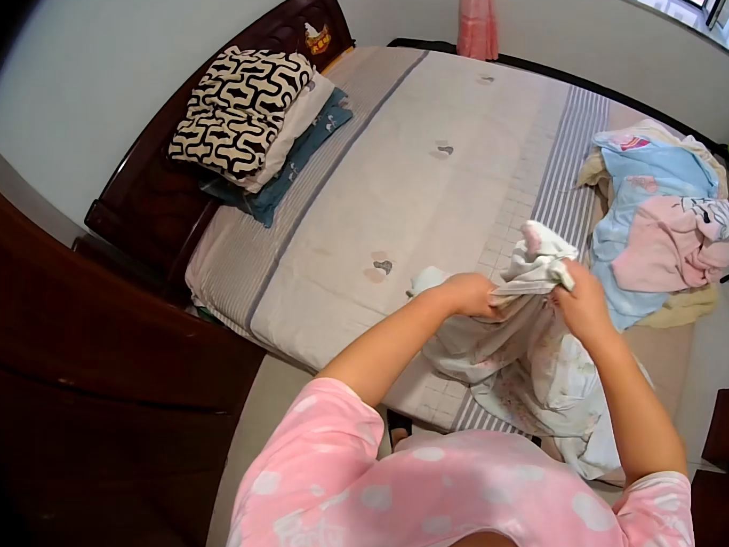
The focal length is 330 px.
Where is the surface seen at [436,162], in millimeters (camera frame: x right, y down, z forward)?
(294, -488, 1347)

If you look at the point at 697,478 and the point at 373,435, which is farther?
the point at 697,478

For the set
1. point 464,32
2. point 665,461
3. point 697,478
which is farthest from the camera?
point 464,32

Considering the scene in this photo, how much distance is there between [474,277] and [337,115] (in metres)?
1.329

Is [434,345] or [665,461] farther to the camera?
[434,345]

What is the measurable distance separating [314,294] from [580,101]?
5.355ft

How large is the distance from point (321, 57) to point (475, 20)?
3.413 feet

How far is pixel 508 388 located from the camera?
2.951 ft

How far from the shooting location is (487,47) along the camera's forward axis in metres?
1.892

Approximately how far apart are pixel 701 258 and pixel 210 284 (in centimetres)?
199.3

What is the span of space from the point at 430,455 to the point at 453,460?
0.084ft

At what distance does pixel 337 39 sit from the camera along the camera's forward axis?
1.696 metres

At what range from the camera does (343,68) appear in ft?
5.674

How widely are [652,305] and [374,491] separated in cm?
109.1

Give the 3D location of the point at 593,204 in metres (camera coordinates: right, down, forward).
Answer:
(0.907, -0.295, 1.069)

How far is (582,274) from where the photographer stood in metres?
0.345

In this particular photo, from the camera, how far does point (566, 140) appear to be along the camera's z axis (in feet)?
4.044

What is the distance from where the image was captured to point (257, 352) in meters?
1.576

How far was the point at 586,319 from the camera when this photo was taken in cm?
33.2

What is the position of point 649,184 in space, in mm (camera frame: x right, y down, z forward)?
(888, -307, 724)

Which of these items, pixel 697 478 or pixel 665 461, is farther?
pixel 697 478

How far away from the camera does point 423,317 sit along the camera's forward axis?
0.461m

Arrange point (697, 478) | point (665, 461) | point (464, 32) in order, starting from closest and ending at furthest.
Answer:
point (665, 461) < point (697, 478) < point (464, 32)
